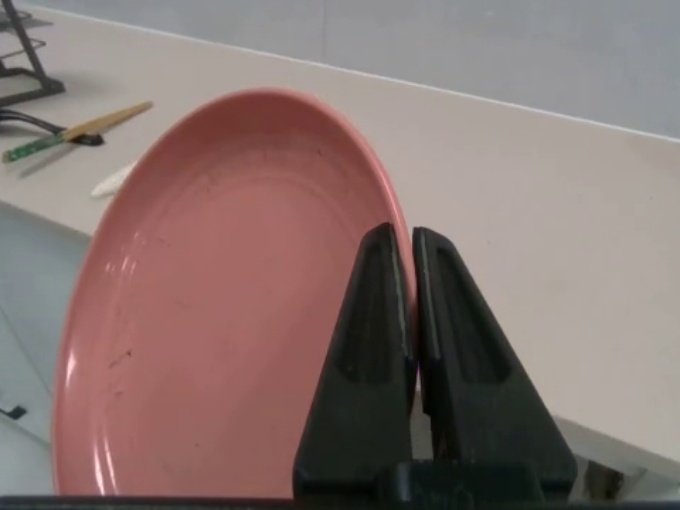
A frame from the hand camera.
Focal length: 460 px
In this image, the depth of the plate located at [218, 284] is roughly 0.190 metres.
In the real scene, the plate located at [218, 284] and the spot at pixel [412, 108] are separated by 0.641 metres, point to point.
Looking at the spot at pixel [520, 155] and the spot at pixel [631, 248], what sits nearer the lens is the spot at pixel [631, 248].
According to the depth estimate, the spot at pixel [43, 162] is 0.556 metres from the camera.
